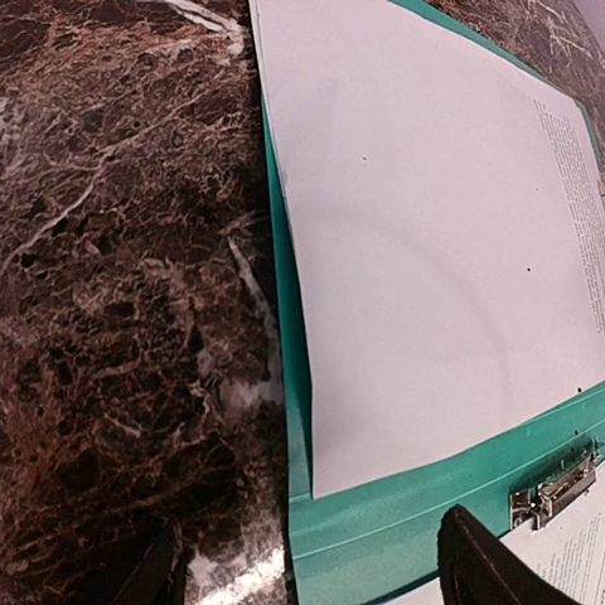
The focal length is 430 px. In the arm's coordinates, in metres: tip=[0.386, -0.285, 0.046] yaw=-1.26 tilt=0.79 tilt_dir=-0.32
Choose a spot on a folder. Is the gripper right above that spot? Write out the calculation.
Folder: pixel (415, 518)
Spot straight below the gripper: (260, 504)
Offset right in the picture: about 0.060 m
Offset up in the picture: about -0.015 m
Picture right, in the arm's axes = (cos(yaw), sin(yaw)) = (cos(-1.26), sin(-1.26)) = (0.306, -0.952)
Picture up, in the arm's axes = (-sin(yaw), cos(yaw)) = (0.952, 0.306)
Move = offset right * picture right + offset up * picture up = 0.060 * (0.306, -0.952) + (-0.015) * (0.952, 0.306) = (0.004, -0.062) m
New position = tip + move = (0.386, -0.285) + (0.004, -0.062) = (0.390, -0.347) m
Length of the move = sqrt(0.004^2 + (-0.062)^2) = 0.062 m
Lined up (within 0.02 m)? 0.062 >= 0.02, so no
